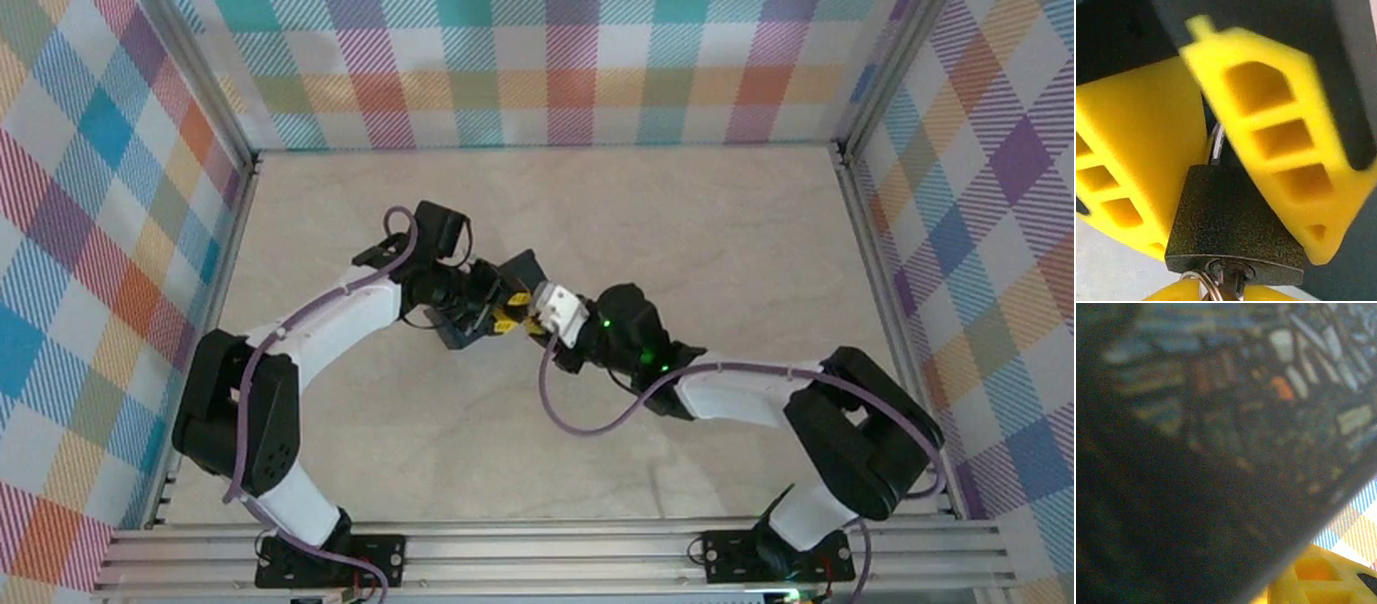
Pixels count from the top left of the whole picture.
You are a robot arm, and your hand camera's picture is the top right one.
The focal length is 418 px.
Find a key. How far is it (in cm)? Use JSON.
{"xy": [1220, 293], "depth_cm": 8.4}
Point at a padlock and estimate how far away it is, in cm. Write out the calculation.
Pixel: (1225, 219)
Endpoints: (1175, 214), (1303, 249)
Size in the image = sqrt((1303 - 1175)^2 + (249 - 214)^2) = 133 px
Real size: about 3.1 cm
Distance from the camera = focal length * real size / size in the image = 418 * 3.1 / 133 = 9.7 cm
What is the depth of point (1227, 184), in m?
0.099
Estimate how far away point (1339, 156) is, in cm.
7.4
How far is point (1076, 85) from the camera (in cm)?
8.1
